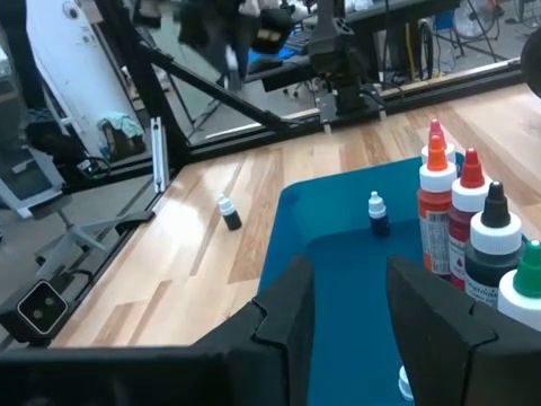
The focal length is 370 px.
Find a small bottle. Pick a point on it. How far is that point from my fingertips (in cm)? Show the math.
Where the fingertips would meet: pixel (351, 267), depth ~ 10.9 cm
Small bottle: pixel (378, 209), depth ~ 37.1 cm
Forward = object depth - fingertip depth = 37.1 - 10.9 = 26.2 cm
Right of the fingertips ~ 5.2 cm
Down from the fingertips ~ -1.4 cm
Total distance = sqrt(forward**2 + right**2 + down**2) = sqrt(26.2**2 + 5.2**2 + (-1.4)**2) = 26.7 cm
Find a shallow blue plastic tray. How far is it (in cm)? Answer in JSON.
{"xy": [320, 230], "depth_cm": 41.4}
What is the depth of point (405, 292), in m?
0.087
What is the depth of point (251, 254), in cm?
42.1
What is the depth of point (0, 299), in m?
2.142
